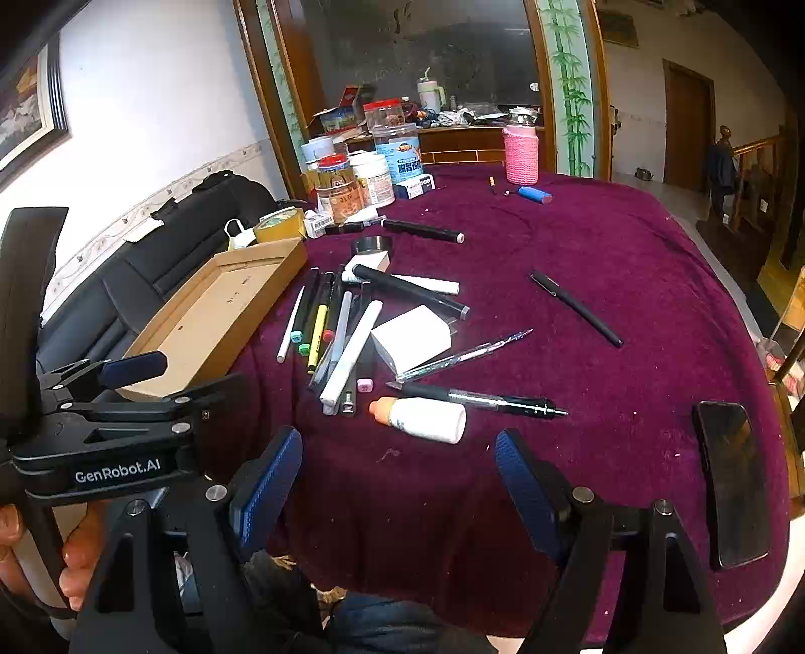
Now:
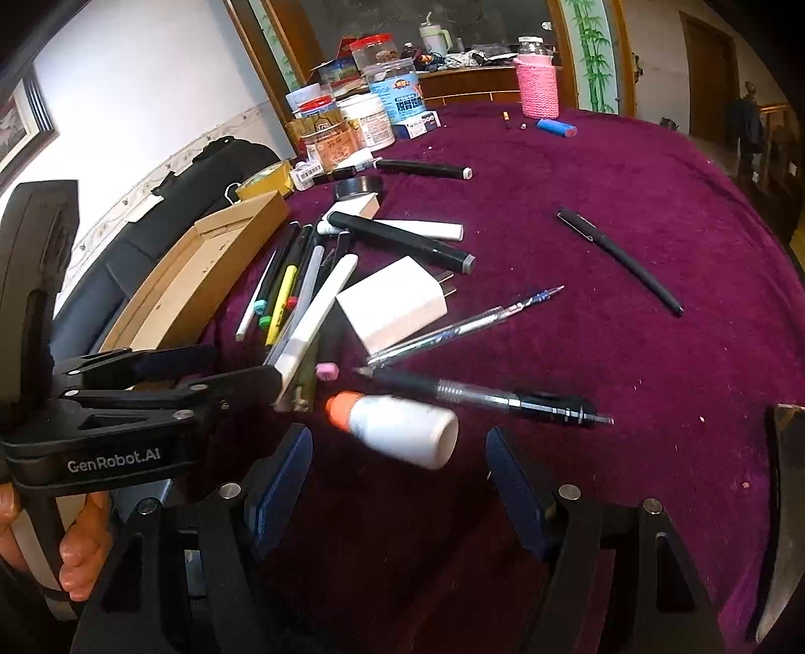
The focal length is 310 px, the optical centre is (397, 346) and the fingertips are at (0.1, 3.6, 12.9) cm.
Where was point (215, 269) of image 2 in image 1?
[252, 303]
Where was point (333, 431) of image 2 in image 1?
[376, 426]
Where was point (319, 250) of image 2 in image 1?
[348, 295]
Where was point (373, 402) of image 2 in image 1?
[408, 402]
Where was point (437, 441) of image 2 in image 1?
[455, 425]
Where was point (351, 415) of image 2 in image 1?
[391, 413]
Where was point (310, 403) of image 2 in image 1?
[354, 407]
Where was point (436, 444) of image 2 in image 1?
[455, 427]
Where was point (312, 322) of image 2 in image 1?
[355, 349]
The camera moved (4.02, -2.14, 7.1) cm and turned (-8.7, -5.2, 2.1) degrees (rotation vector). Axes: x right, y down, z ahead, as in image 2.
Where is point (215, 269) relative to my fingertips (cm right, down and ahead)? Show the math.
In image 1: (252, 303)
Lens distortion: too large to triangulate
Depth by eye ≈ 25.9 cm
Right of the camera ≈ -17.9 cm
Down from the camera ≈ -7.5 cm
Offset = (right, down, depth) − fingertips = (-17.9, -7.5, 25.9) − (0.1, 3.6, 12.9) = (-18.0, -11.1, 13.0) cm
If I closed now, would that point be between the fingertips? no
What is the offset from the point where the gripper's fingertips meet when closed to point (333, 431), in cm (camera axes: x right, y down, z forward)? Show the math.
In image 1: (376, 426)
Lens distortion: small
Corrected for the turn = (376, 426) rotated by (8.7, 5.2, -2.1) degrees = (406, 377)
Shift in x = 406 − 333 = 73 px
Pixels from centre = 406 − 397 = 9 px
Depth = (focal length × move right − pixels from centre × move ahead) ÷ shift = (310 × 4.02 − 9 × 7.1) ÷ 73 = (1246.2 − 63.9) ÷ 73 = 1182.3 ÷ 73 = 16.2 cm
Right of the camera ≈ -3.5 cm
Down from the camera ≈ 4.7 cm
Offset = (right, down, depth) − fingertips = (-3.5, 4.7, 16.2) − (0.1, 3.6, 12.9) = (-3.6, 1.1, 3.3) cm
If I closed now, would that point be between the fingertips? no
